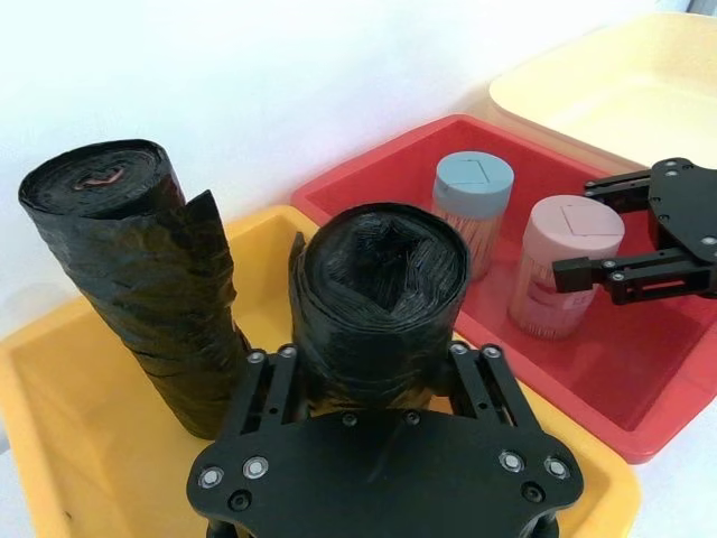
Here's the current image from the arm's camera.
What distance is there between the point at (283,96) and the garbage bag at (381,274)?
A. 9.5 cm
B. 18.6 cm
B. 18.6 cm
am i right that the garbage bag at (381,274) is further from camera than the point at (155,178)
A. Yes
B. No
B. No
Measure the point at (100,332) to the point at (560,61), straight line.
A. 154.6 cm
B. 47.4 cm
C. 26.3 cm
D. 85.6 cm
B. 47.4 cm
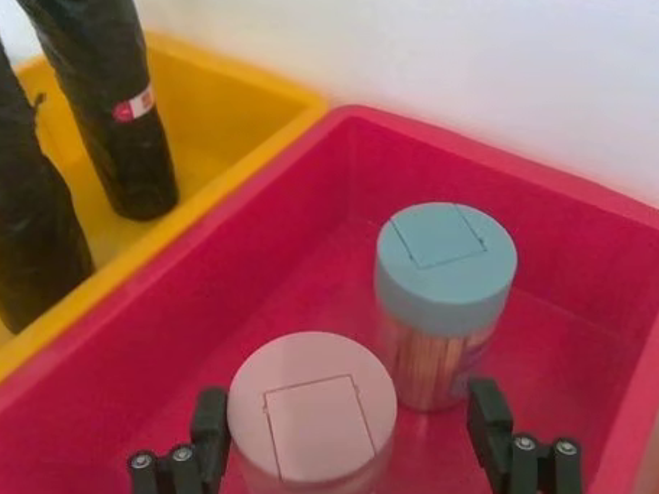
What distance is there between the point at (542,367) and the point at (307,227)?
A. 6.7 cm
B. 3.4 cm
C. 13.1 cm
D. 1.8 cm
C. 13.1 cm
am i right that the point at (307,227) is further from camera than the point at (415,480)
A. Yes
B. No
A. Yes
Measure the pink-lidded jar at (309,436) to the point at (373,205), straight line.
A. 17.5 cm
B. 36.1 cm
A. 17.5 cm
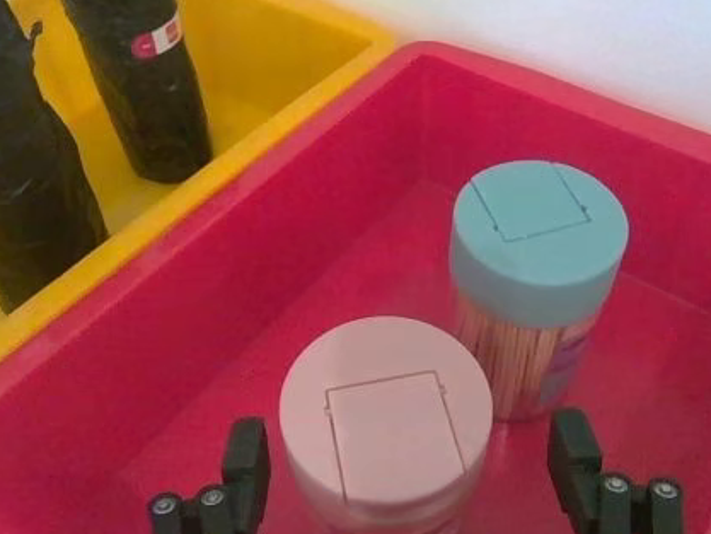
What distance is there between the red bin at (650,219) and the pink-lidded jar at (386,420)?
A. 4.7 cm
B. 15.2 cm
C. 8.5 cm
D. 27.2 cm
B. 15.2 cm
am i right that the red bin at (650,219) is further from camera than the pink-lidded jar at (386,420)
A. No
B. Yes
B. Yes
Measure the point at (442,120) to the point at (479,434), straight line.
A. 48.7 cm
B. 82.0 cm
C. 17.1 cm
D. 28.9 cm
C. 17.1 cm
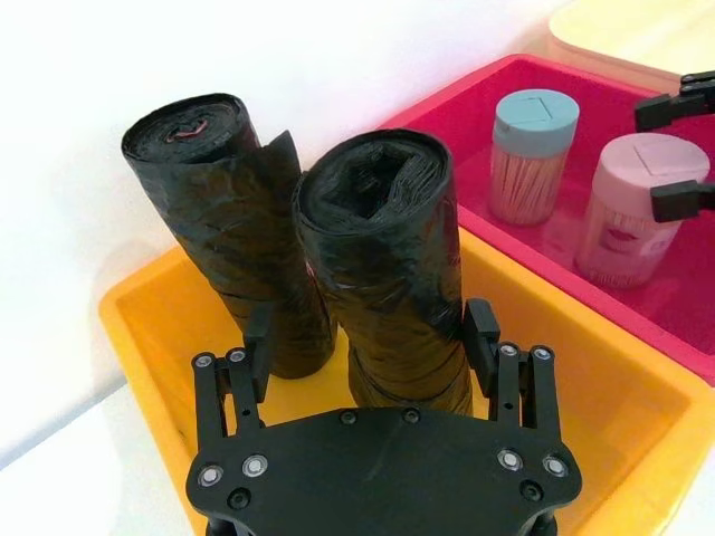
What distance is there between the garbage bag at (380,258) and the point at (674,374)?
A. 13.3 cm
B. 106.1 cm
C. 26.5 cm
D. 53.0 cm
A. 13.3 cm
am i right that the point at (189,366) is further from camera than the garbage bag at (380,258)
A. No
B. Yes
B. Yes
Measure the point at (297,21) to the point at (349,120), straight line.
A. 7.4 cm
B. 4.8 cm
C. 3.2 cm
A. 7.4 cm
